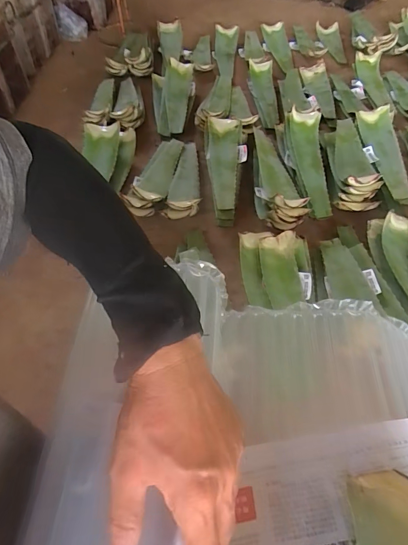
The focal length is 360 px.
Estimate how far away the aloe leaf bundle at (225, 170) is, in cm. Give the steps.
Edge pixels: (225, 118), (225, 226)
Physical span ≈ 34.7 cm
Span in pixels = 226 - 118 = 108 px
Distance from the camera = focal length × physical span / span in pixels = 360 × 34.7 / 108 = 115.7 cm
